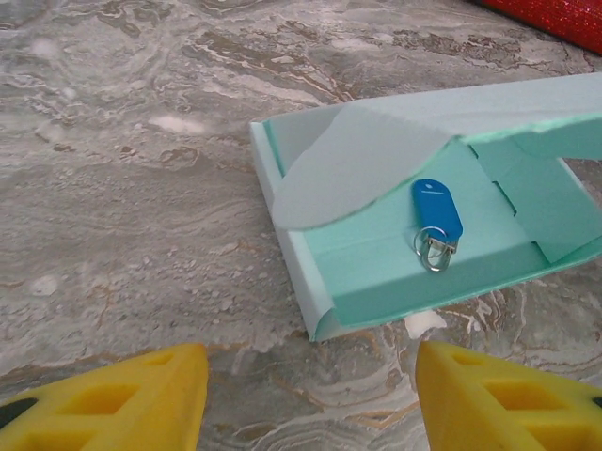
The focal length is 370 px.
The estimated distance from the point at 125,217 to the small blue key fob at 438,207 is 16.9 cm.
Looking at the paper box at 376,267 and the point at 322,46, what sits nearer the lens is the paper box at 376,267.
The small blue key fob at 438,207 sits 20.7 cm from the camera.
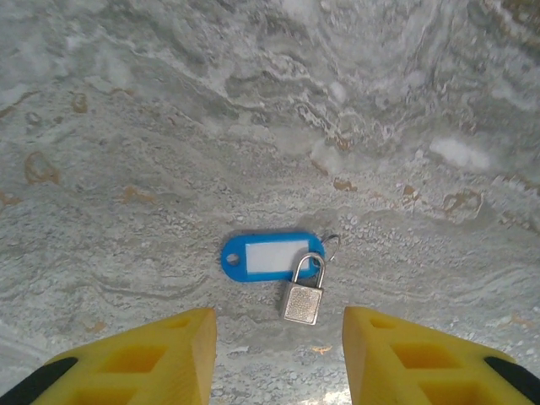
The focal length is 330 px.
The estimated distance from the small padlock at 304,296 to the point at 274,278 is 1.6 cm.
The small padlock at 304,296 sits 15.4 cm from the camera.
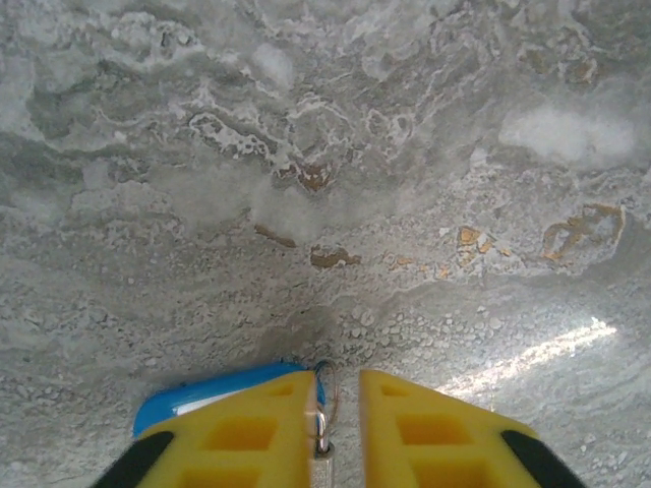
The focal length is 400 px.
The estimated distance from the point at 354,243 to the point at 351,337 is 2.4 cm.
The point at 127,334 sits 9.8 cm from the camera.
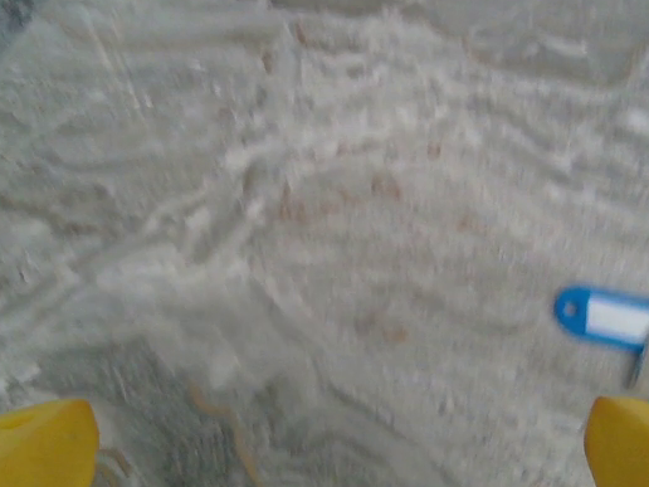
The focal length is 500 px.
The estimated distance from the point at 11,233 to the blue key tag at 618,316 is 26.1 cm.
The point at 25,449 sits 7.5 cm from the camera.
